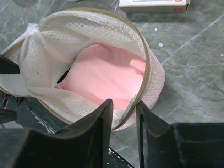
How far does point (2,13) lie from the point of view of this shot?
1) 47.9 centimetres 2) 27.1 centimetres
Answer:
1)
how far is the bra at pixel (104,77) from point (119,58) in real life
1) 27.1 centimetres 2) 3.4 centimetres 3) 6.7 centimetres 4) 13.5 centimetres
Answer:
2)
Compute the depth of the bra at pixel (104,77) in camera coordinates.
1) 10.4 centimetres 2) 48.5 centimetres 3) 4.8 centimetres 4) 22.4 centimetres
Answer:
4)
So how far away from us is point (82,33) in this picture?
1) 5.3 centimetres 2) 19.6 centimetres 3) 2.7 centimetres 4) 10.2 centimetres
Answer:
2)
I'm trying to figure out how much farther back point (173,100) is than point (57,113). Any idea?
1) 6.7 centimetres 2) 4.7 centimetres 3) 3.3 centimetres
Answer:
2)
